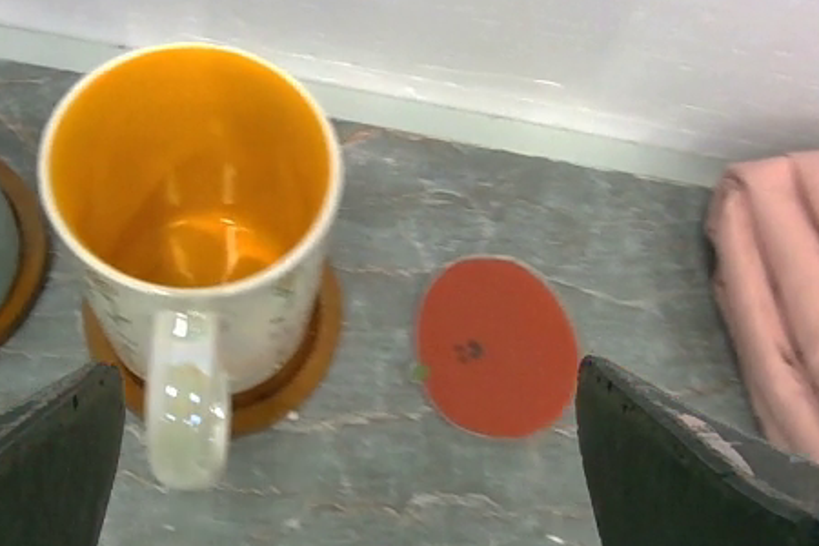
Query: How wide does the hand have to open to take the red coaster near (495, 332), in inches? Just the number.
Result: 3.0
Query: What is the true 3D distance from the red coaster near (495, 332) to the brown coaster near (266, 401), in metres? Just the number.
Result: 0.111
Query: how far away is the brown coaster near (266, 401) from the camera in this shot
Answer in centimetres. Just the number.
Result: 32.7
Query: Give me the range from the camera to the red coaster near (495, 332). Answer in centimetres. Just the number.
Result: 36.3
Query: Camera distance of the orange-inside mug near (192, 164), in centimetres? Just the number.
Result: 29.6
